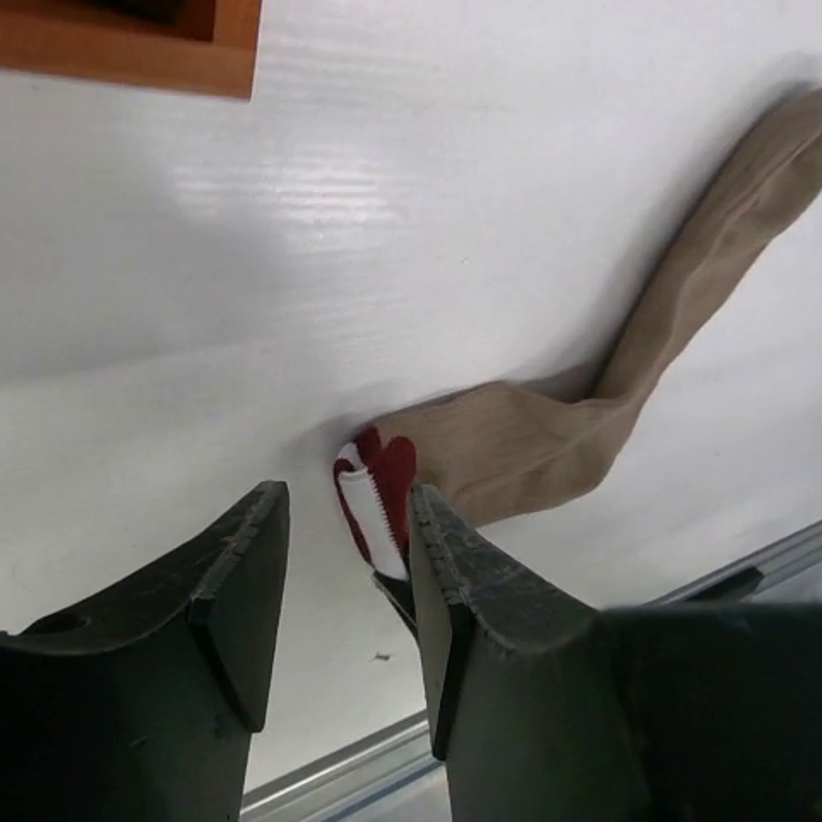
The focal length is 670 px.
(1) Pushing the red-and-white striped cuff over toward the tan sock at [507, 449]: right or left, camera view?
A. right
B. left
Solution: A. right
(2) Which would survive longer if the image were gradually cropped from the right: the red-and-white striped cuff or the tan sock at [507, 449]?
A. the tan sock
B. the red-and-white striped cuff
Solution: B. the red-and-white striped cuff
